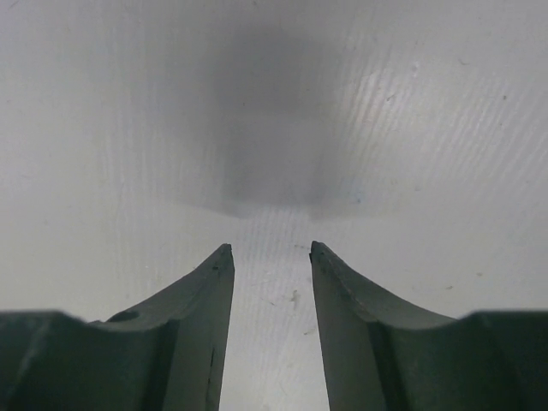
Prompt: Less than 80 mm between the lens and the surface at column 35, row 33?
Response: nope

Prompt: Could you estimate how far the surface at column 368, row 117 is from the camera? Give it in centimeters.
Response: roughly 14.0 cm

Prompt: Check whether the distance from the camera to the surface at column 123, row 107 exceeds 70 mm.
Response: yep

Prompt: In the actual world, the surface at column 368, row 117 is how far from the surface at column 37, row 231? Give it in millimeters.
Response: roughly 176 mm

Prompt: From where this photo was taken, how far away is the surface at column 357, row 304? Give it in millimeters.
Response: roughly 80 mm

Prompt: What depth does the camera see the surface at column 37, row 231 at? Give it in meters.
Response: roughly 0.175 m

